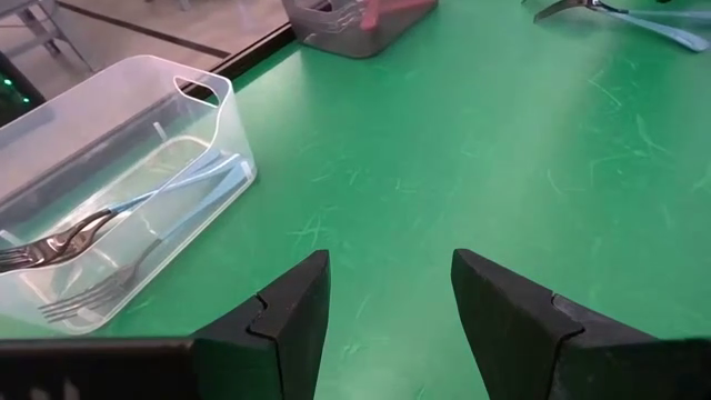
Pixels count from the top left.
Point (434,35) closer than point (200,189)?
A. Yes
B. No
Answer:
B.
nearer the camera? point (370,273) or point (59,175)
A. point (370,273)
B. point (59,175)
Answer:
A.
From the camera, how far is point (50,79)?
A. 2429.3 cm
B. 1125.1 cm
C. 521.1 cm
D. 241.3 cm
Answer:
D.
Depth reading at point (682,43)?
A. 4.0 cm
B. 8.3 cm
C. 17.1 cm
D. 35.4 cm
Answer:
D.
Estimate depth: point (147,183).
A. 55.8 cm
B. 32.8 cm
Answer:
B.
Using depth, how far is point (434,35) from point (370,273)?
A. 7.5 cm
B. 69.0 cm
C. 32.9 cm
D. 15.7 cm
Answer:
C.
